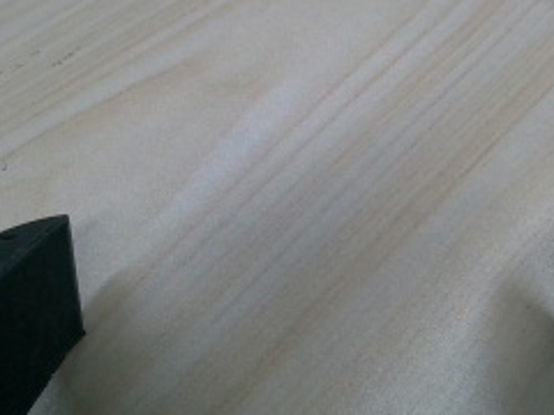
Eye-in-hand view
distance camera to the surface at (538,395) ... 0.092 m.
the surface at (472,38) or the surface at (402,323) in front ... The surface at (402,323).
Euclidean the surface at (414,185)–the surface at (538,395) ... 0.047 m.
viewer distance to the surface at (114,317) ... 0.099 m.
